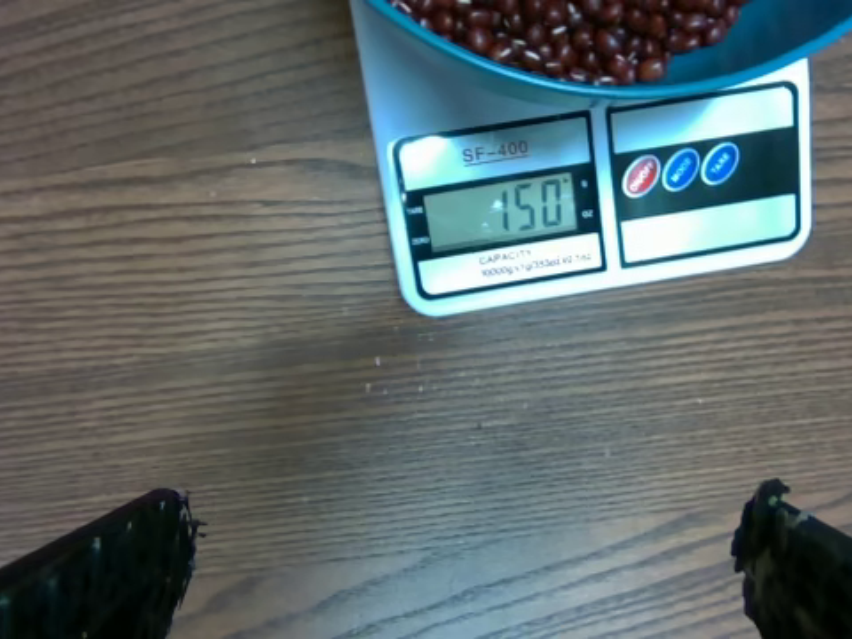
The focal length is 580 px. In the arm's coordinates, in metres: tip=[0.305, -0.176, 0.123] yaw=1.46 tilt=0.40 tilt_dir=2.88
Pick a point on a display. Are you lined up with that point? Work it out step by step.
Display: pixel (499, 210)
Where the gripper would land: (450, 386)
Gap right in the image ≈ 0.017 m
Gap up in the image ≈ 0.065 m
Image right, in the arm's axes = (cos(yaw), sin(yaw)) = (cos(1.46), sin(1.46)) = (0.111, 0.994)
Image up, in the arm's axes = (-sin(yaw), cos(yaw)) = (-0.994, 0.111)
Move = gap right · image right + gap up · image up = 0.017 · (0.111, 0.994) + 0.065 · (-0.994, 0.111) = (-0.063, 0.024) m
Goal = tip + move = (0.305, -0.176) + (-0.063, 0.024) = (0.242, -0.152) m
Length of the move = √((-0.063)² + 0.024²) = 0.067 m
Lined up (within 0.02 m)? 0.067 ≥ 0.02, so no
